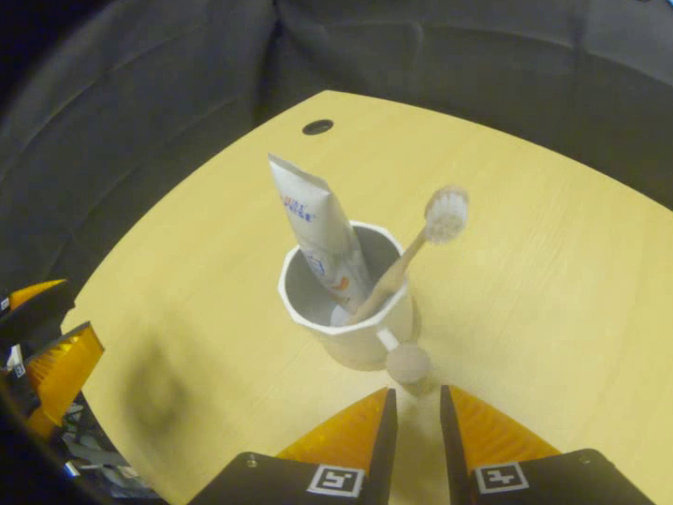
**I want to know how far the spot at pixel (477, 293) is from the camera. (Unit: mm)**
277 mm

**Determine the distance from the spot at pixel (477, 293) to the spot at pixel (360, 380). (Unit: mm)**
148 mm

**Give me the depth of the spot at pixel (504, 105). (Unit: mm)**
450 mm

